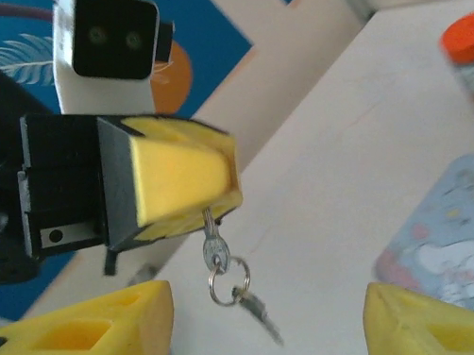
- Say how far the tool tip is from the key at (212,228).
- 2.4 inches
